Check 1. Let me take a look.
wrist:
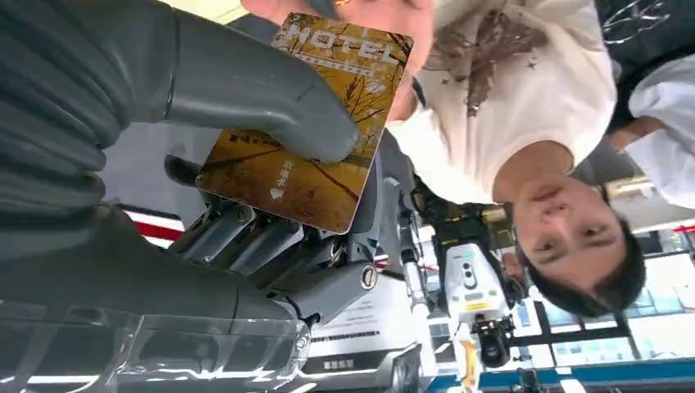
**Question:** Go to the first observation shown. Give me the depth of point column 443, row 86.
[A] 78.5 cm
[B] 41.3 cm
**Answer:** [A]

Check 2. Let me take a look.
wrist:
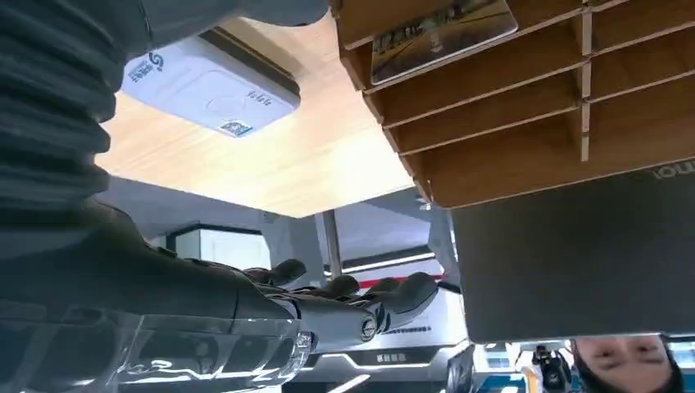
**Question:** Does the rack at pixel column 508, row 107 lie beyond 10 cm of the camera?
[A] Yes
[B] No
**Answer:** [A]

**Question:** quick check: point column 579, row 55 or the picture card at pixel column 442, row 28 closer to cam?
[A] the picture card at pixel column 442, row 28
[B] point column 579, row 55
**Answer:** [A]

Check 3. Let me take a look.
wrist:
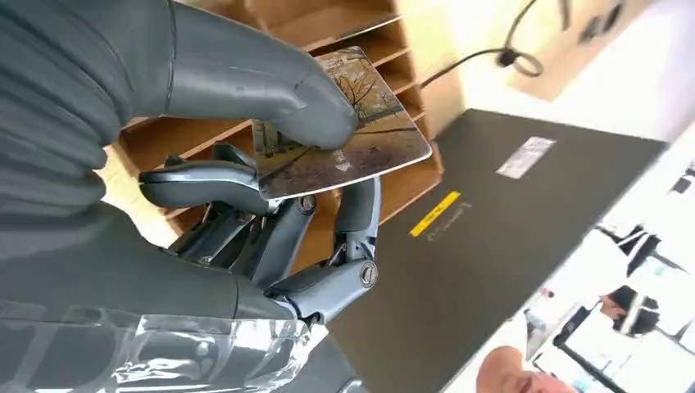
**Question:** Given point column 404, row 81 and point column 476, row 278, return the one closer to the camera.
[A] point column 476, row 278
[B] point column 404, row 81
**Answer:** [B]

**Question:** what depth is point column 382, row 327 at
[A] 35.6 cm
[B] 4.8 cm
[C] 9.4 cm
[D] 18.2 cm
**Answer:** [A]

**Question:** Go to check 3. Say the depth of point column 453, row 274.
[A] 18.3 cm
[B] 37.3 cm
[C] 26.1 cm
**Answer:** [B]

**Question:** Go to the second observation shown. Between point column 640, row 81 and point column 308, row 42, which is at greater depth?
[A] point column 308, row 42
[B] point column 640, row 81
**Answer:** [A]

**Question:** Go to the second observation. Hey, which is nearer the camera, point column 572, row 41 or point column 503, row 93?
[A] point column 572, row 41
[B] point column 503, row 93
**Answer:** [A]

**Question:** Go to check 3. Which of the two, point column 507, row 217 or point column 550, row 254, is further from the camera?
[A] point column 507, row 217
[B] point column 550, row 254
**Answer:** [A]

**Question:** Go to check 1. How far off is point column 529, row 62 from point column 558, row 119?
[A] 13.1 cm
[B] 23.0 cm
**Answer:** [A]

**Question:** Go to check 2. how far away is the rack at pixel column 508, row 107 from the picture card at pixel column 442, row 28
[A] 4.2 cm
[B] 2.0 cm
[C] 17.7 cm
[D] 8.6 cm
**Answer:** [D]

